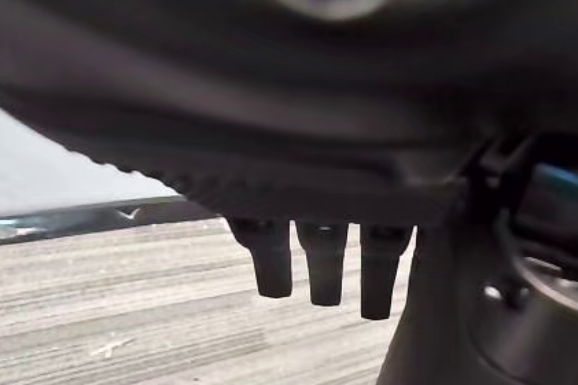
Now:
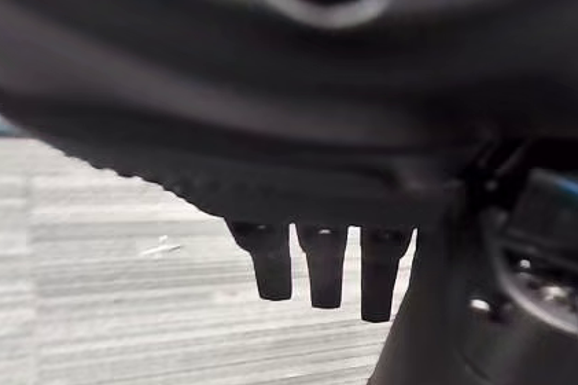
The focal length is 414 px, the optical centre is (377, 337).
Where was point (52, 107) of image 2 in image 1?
on the gripper
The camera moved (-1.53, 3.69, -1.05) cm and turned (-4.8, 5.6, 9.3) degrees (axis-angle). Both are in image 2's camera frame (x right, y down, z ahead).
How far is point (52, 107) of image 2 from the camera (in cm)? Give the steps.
Same point in image 1: it moves with the camera, so can't triangulate
Estimated depth ≈ 4.7 cm
